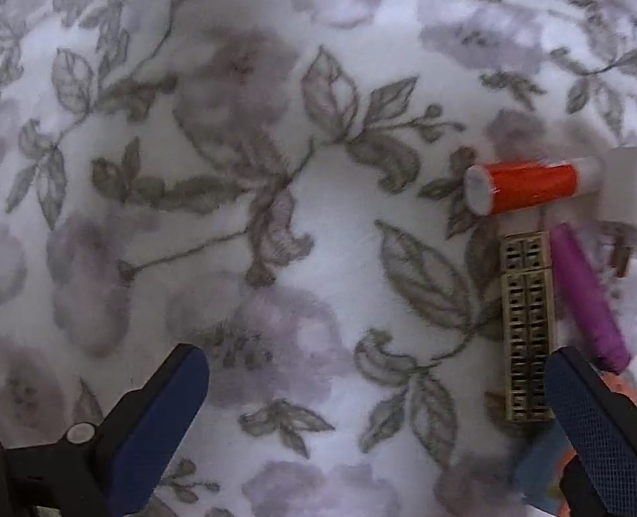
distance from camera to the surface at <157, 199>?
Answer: 16.6 centimeters
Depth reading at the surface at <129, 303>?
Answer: 16.0 centimeters
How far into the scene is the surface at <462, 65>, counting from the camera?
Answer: 17.8 centimeters
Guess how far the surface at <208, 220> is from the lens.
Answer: 16.5 centimeters
